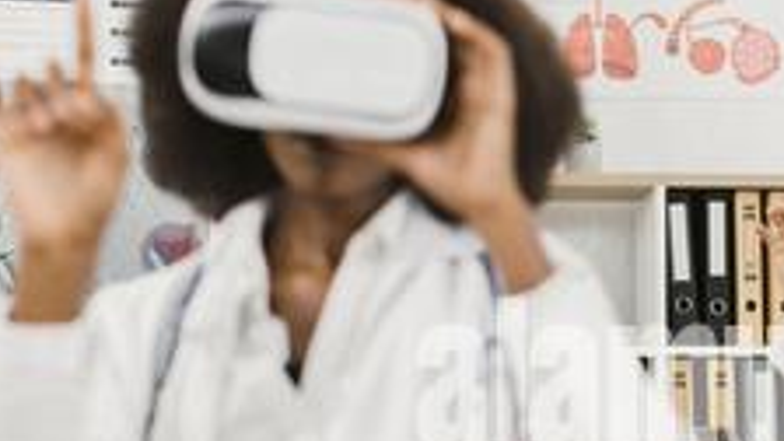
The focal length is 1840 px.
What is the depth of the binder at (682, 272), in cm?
378.3
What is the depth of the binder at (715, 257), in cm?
377.7
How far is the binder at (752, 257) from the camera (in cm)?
377.5
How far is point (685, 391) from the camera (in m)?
3.09
